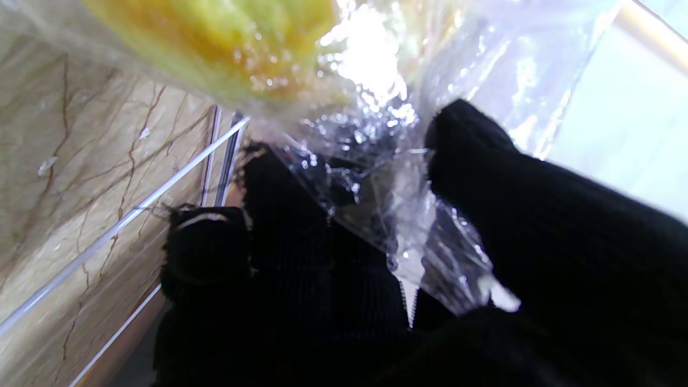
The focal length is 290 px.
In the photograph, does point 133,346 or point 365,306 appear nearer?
point 365,306

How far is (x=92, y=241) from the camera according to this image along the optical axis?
0.207m

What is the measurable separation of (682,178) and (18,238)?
99.4 cm

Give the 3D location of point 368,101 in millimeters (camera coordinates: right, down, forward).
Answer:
(9, -32, 101)

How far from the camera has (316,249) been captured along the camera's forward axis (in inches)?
3.47

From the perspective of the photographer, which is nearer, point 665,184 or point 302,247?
point 302,247

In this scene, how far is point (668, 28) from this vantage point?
2.481 feet

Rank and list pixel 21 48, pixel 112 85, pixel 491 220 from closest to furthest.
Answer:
pixel 491 220, pixel 21 48, pixel 112 85

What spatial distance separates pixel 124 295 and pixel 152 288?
69 mm

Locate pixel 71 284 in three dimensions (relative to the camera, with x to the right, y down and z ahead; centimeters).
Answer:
(-20.3, 6.8, 21.6)

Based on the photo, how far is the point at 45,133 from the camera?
0.401ft

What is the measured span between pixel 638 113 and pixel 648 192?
7.59 inches

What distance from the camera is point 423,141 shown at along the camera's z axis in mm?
102

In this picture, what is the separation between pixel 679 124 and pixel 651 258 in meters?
0.947

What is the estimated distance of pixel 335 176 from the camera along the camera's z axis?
0.101m

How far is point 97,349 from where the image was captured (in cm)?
36.5

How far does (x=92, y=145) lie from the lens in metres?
0.151
